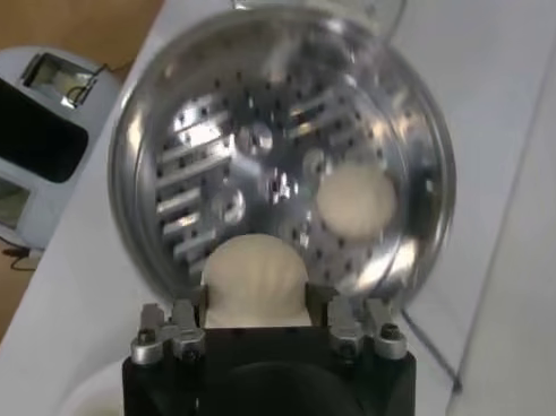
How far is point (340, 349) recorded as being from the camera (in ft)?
0.496

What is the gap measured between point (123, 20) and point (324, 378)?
1.517 meters

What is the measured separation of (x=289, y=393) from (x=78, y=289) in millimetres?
458

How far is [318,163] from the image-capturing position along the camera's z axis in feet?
1.275

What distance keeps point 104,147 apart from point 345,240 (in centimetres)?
36.6

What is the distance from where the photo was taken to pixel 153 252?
34.7 cm

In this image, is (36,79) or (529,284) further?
(36,79)

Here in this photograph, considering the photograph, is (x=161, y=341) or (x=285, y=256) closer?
(x=161, y=341)

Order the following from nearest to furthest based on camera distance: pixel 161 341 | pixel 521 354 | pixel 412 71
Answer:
pixel 161 341, pixel 412 71, pixel 521 354

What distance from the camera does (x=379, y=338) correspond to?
15.4 cm

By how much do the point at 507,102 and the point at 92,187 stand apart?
632 mm

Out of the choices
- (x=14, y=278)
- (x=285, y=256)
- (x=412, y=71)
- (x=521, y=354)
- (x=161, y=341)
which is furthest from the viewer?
(x=14, y=278)

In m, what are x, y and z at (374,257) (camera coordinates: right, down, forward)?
(0.094, 0.049, 0.378)

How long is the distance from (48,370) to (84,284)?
0.119 metres

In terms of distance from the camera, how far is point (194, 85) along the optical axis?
15.16 inches

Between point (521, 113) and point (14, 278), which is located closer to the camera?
point (521, 113)

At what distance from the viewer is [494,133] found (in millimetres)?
591

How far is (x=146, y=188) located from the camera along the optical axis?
1.187ft

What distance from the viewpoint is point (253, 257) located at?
0.767ft

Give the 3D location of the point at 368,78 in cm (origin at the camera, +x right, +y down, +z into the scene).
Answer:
(8.9, -12.8, 38.0)

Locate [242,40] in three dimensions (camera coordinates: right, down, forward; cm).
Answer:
(-3.5, -16.3, 36.4)

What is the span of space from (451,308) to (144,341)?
0.512 m

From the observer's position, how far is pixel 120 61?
1.303 m
